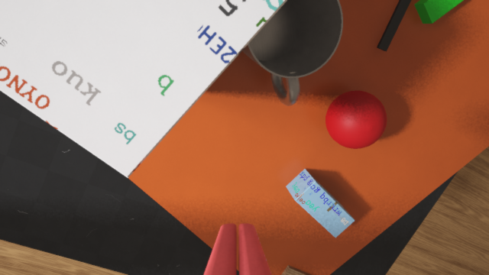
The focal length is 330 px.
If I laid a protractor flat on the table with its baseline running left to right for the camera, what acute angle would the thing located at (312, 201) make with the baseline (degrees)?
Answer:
46
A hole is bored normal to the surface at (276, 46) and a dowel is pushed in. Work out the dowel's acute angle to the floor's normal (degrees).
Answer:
0
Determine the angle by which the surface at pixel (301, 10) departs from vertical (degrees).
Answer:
3
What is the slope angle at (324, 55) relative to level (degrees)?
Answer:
88
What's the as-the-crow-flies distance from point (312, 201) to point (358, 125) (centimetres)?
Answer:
9
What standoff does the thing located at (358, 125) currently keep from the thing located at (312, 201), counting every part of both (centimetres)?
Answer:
4
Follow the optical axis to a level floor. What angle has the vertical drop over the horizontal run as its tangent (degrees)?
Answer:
69
